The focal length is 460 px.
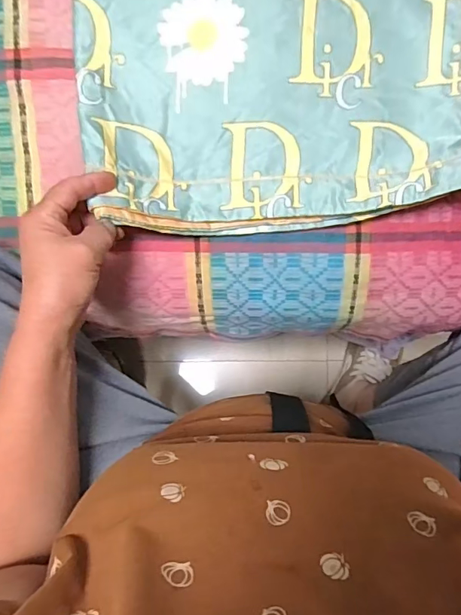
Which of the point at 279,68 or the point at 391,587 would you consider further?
the point at 279,68

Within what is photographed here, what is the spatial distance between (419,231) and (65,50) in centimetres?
39.2

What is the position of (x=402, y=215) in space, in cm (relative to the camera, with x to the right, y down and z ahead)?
(18.1, -9.1, 49.2)

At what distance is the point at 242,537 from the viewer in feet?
0.756

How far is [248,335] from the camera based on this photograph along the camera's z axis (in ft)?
1.889

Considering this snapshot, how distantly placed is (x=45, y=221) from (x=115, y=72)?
187mm

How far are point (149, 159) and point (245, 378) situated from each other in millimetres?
490

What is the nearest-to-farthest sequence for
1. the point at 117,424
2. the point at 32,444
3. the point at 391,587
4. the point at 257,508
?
the point at 391,587 → the point at 257,508 → the point at 32,444 → the point at 117,424

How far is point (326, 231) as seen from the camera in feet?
1.611

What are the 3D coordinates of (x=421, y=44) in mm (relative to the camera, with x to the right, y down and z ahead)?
(189, -251, 489)

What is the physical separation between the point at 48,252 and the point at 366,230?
307 mm

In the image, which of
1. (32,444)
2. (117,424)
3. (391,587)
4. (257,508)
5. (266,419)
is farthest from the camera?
(117,424)

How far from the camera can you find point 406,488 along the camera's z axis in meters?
0.260

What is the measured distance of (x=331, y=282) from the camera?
49.5cm

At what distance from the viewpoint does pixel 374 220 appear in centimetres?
49.1

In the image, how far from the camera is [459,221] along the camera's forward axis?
1.607ft

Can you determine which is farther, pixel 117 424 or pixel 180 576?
pixel 117 424

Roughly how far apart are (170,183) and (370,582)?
38.6 centimetres

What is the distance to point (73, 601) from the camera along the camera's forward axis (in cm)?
20.4

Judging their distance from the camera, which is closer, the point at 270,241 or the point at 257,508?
the point at 257,508

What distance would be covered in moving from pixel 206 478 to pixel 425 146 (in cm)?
38.4

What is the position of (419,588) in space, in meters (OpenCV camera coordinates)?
(0.093, 0.138, 0.201)

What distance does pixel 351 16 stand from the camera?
19.35 inches
